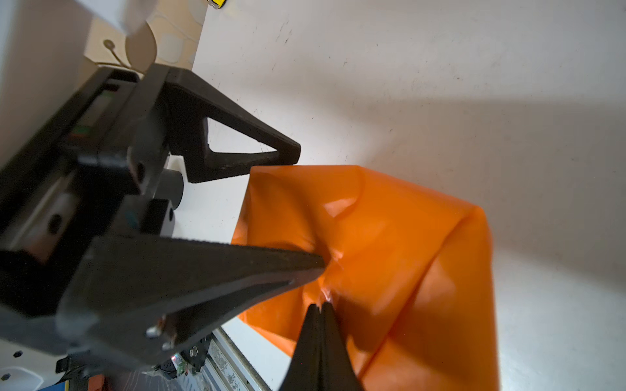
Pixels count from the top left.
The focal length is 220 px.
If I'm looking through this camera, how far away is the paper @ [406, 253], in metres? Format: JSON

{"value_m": 0.076}

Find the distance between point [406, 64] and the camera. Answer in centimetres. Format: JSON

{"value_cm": 22.6}

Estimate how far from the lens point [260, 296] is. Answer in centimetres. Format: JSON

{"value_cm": 9.4}

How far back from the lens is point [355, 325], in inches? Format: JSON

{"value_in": 3.3}

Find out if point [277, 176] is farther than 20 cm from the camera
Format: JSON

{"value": false}

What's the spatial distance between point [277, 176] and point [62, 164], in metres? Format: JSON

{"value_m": 0.079}

